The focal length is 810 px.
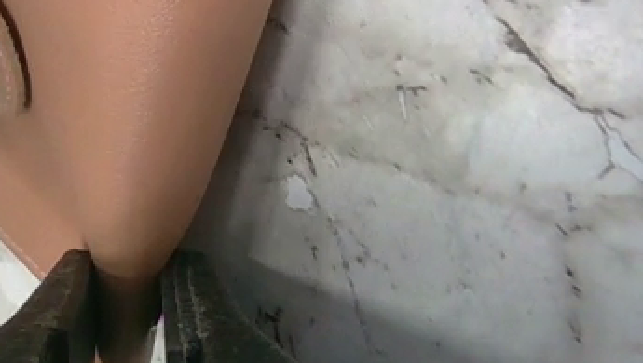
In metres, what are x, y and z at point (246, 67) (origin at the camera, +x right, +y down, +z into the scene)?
(-0.012, -0.017, 0.122)

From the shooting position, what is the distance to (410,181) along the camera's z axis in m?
0.117

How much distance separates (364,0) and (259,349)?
5.0 centimetres

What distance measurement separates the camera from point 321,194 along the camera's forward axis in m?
0.129

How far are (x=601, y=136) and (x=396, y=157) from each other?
29 mm

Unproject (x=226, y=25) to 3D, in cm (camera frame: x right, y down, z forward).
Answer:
(-1.3, -2.2, 11.1)

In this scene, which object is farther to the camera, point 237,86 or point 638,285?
point 237,86

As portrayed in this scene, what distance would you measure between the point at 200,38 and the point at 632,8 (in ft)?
0.172

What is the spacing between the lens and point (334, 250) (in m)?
0.129

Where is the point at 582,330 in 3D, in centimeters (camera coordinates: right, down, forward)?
(3.1, 1.8, 10.6)

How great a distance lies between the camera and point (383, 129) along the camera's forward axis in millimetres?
118

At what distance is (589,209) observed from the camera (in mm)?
102

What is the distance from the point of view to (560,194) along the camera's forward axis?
10.4 centimetres

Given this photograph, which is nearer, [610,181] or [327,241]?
[610,181]

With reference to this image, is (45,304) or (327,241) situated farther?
(327,241)

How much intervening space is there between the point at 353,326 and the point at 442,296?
0.018 m

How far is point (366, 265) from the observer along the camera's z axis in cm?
12.6

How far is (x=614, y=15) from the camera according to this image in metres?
0.095

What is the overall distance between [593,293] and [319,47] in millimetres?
50

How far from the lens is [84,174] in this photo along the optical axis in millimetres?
129

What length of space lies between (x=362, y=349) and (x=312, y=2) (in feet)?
0.178
